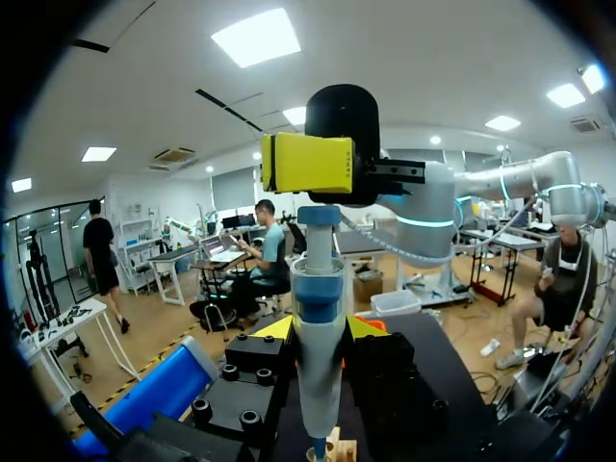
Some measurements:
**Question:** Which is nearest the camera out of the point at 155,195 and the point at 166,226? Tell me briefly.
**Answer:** The point at 166,226.

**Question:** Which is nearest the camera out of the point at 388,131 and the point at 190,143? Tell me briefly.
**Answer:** The point at 190,143.

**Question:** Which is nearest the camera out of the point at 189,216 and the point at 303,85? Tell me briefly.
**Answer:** The point at 303,85.

